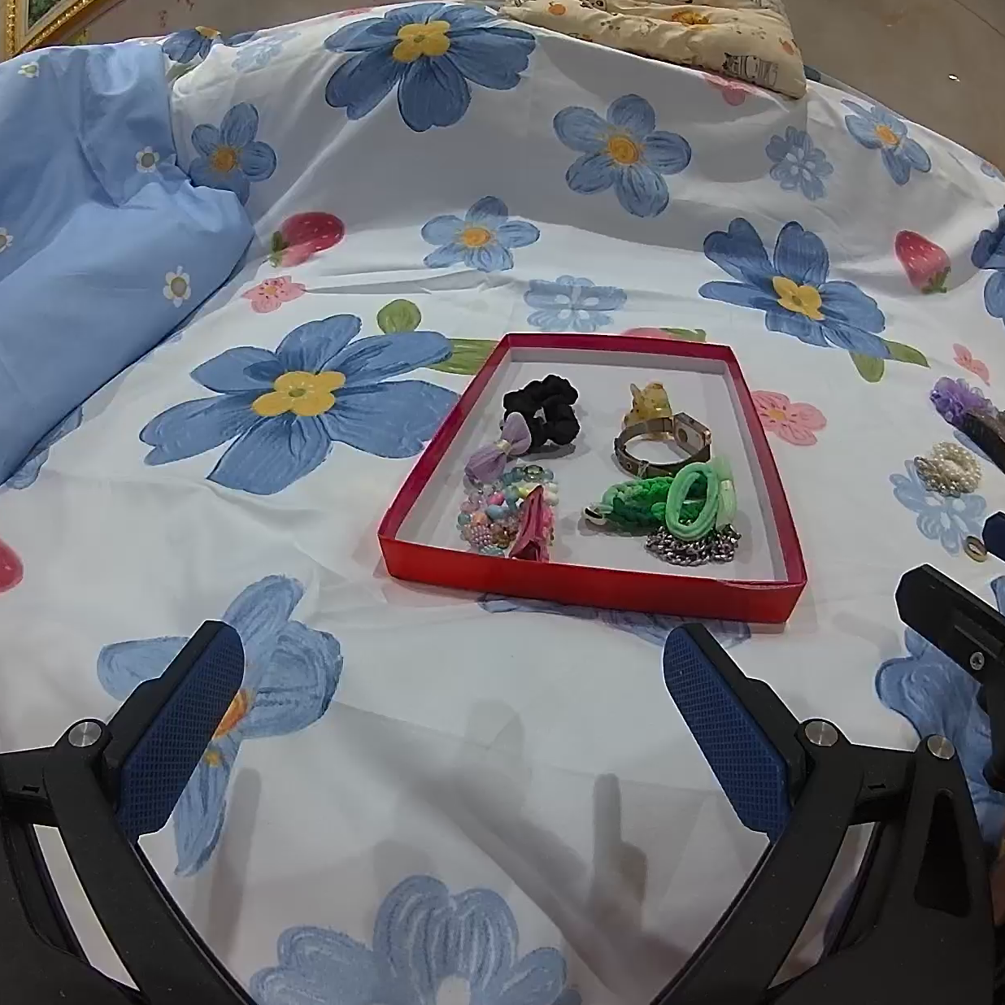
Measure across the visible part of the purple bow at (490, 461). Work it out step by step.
Real size ≈ 5.2 cm
Opposite edges: (471, 482), (526, 423)
Size in the image = sqrt((526 - 471)^2 + (482 - 423)^2) = 81 px
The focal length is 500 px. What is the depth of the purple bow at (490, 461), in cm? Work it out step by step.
Distance from the camera = focal length * real size / size in the image = 500 * 5.2 / 81 = 32.1 cm
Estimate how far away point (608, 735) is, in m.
0.141
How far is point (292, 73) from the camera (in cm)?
49.8
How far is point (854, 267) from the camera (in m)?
0.494
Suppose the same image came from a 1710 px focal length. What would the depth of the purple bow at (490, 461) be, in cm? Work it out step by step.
Distance from the camera = focal length * real size / size in the image = 1710 * 5.2 / 81 = 109.8 cm
